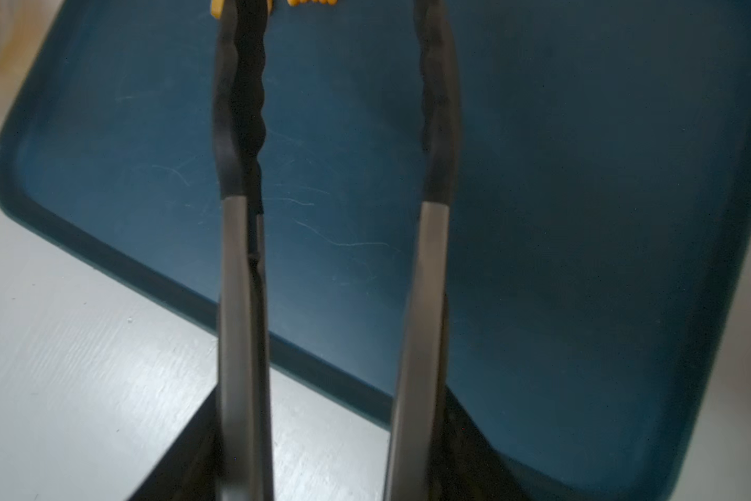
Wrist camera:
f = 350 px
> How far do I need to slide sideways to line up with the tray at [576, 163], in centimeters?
12.4 cm to the right
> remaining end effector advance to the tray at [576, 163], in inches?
4.0 in
